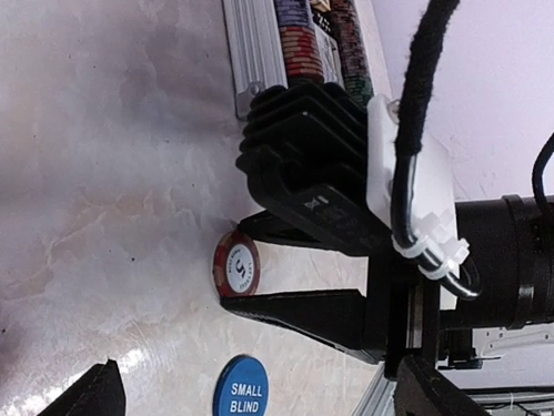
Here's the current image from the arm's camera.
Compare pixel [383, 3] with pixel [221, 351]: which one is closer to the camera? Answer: pixel [221, 351]
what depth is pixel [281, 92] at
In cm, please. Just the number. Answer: 9.4
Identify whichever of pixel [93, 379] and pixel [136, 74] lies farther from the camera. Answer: pixel [136, 74]
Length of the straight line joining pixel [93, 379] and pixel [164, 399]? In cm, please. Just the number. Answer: 8.1
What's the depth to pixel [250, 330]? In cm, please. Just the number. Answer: 21.3
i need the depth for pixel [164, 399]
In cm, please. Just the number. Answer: 15.0
